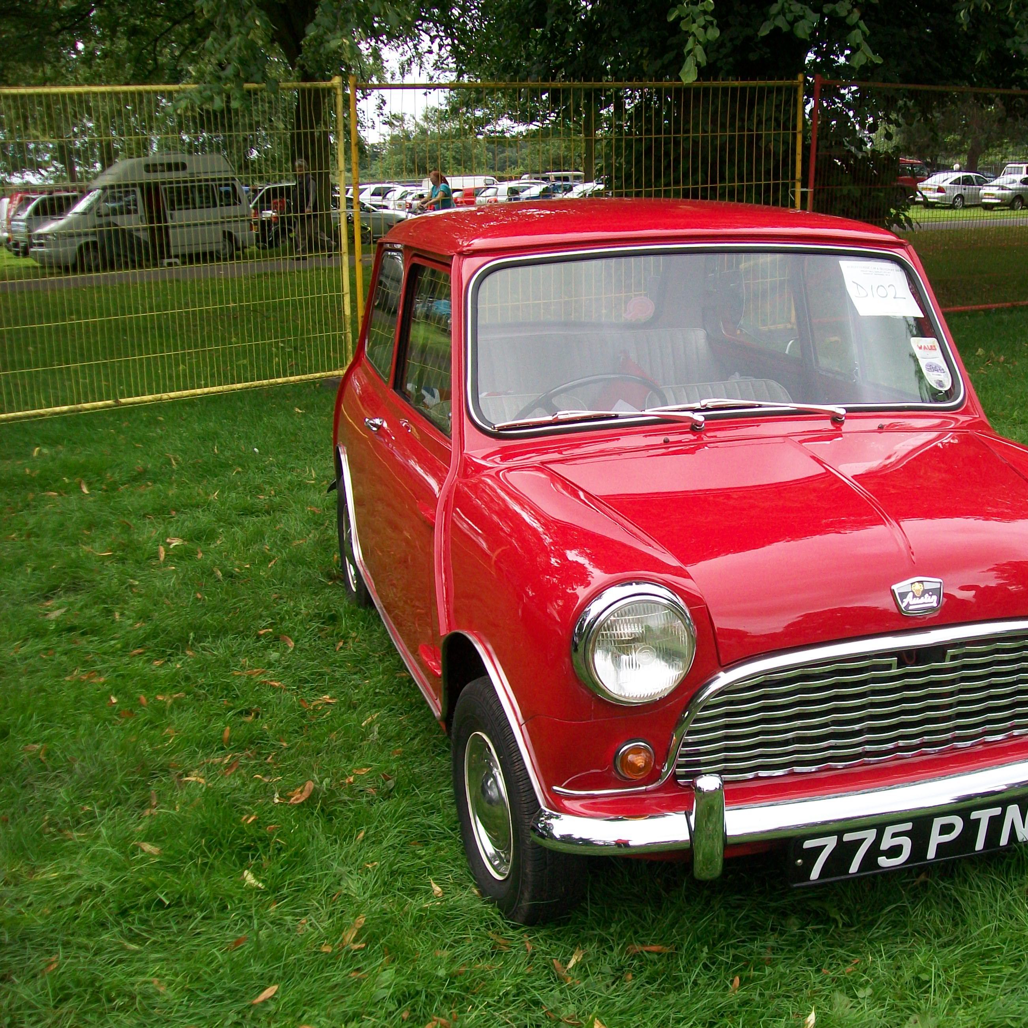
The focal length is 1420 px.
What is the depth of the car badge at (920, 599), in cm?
245.3
